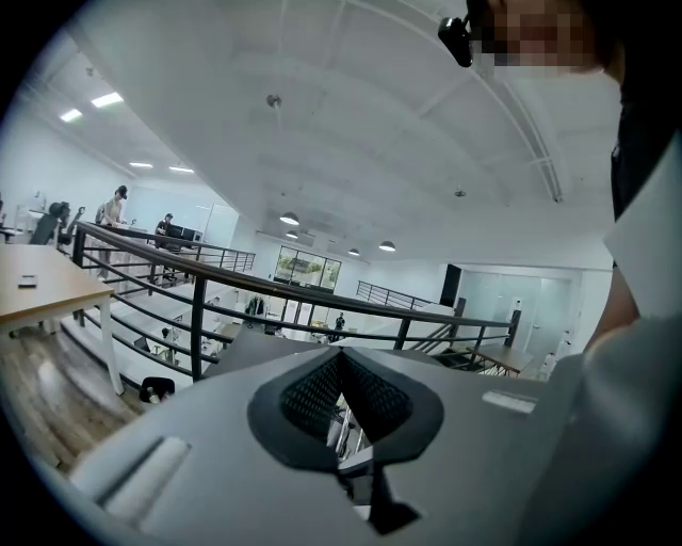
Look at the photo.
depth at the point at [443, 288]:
456 centimeters
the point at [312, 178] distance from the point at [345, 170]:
114 centimeters
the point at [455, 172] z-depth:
254 centimeters
